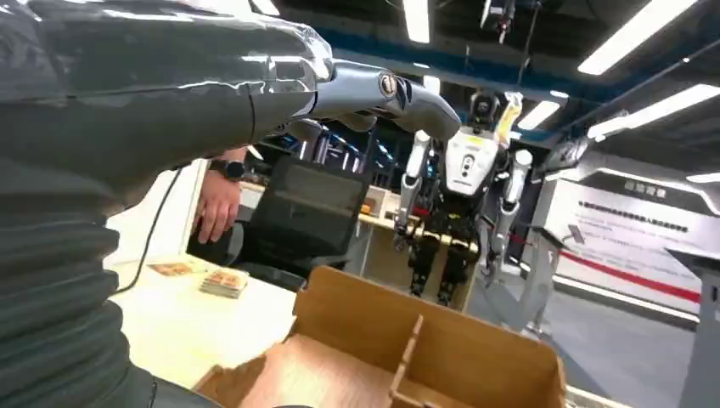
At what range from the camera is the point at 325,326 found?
30.3 centimetres

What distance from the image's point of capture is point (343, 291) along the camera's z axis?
0.30 m

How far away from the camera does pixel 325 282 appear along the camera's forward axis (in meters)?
0.30

